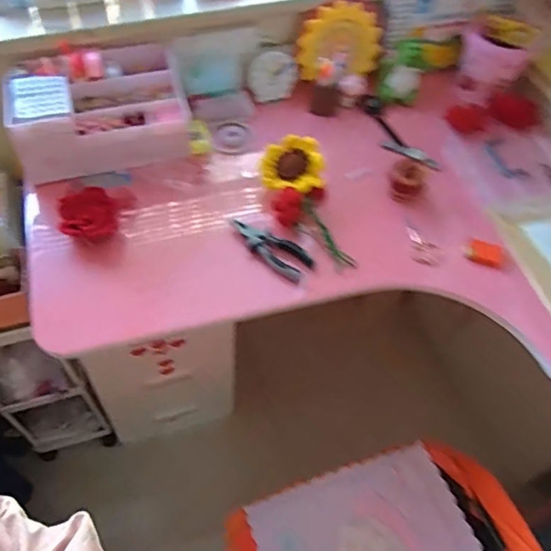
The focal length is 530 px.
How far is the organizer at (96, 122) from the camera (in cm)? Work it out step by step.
Endpoints: (5, 128), (185, 95)
Actual size: about 32.6 cm
Size in pixels = sqrt((185 - 5)^2 + (128 - 95)^2) = 183 px
Depth = focal length * actual size / size in pixels = 530 * 32.6 / 183 = 94.4 cm
